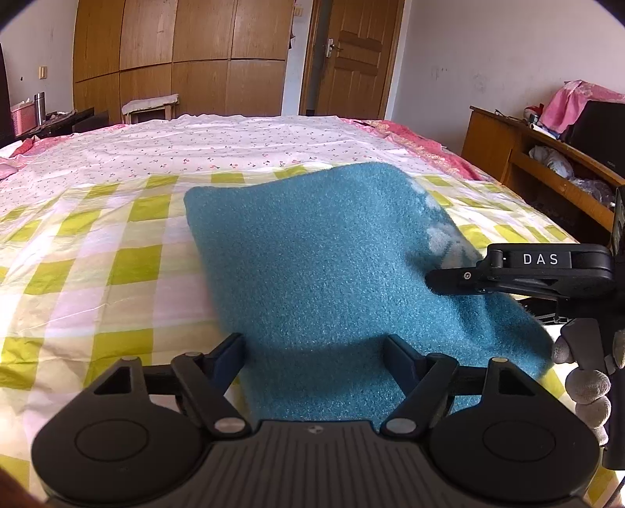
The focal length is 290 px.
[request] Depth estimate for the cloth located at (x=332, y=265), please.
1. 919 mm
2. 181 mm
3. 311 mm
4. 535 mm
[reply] 2. 181 mm
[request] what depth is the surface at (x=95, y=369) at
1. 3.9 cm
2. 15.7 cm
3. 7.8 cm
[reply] 2. 15.7 cm
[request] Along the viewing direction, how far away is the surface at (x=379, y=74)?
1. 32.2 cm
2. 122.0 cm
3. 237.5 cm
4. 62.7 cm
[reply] 3. 237.5 cm
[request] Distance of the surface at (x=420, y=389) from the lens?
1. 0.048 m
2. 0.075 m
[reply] 2. 0.075 m
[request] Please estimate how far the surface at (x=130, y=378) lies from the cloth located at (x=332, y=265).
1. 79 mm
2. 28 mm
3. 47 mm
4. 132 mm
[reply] 4. 132 mm
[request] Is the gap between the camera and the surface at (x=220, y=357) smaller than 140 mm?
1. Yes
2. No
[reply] 1. Yes
